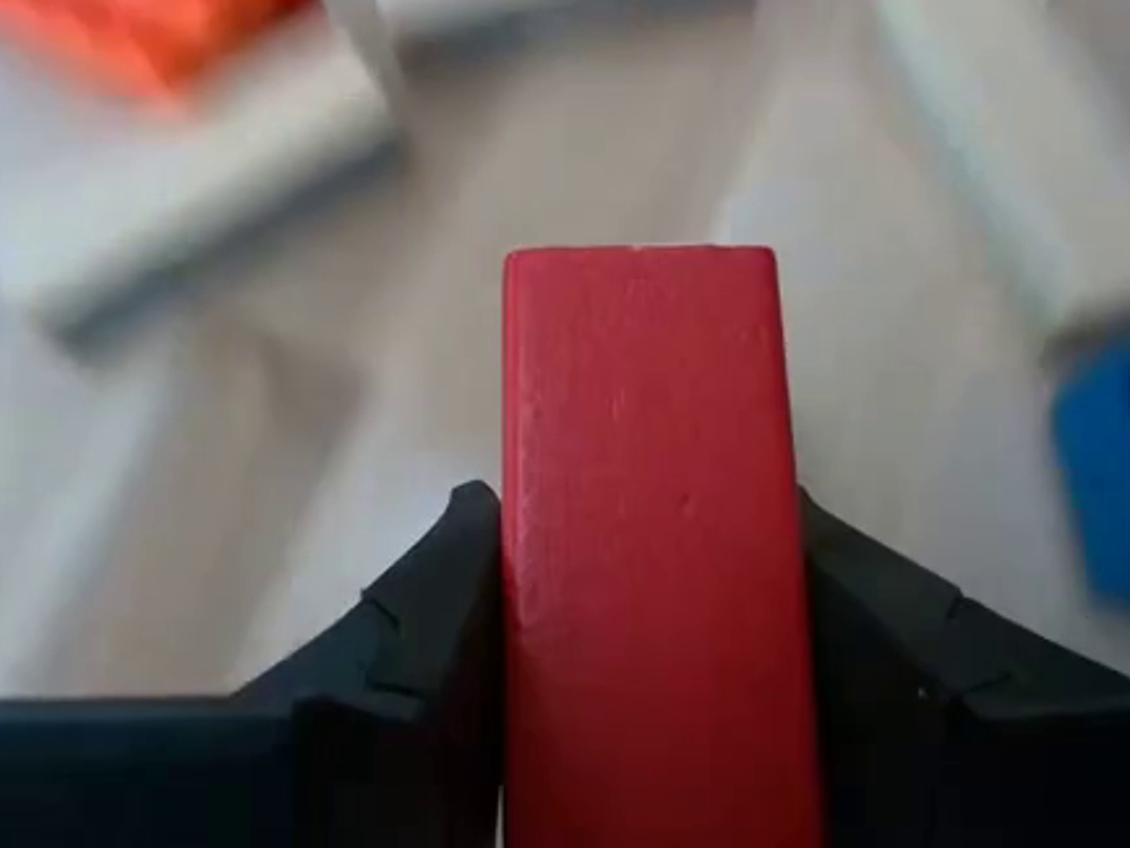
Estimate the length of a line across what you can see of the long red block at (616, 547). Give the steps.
True span ≈ 2.8 cm
Edge pixels: (504, 547), (799, 547)
Apparent span = 799 − 504 = 295 px
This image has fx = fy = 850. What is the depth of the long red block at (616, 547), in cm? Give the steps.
Depth = focal length × true span / apparent span = 850 × 2.8 / 295 = 8.1 cm
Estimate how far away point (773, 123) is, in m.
0.161
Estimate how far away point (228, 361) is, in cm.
15.4
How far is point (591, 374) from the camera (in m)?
0.084
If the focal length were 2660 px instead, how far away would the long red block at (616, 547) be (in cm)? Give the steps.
Depth = focal length × true span / apparent span = 2660 × 2.8 / 295 = 25.2 cm
